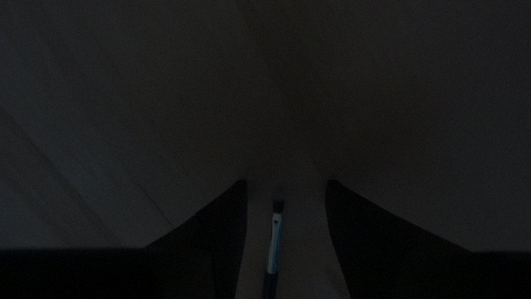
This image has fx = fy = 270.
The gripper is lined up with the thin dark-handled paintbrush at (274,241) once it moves 0.3 in left and 0.5 in down.
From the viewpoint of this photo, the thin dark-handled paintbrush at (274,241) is 4.0 in away.
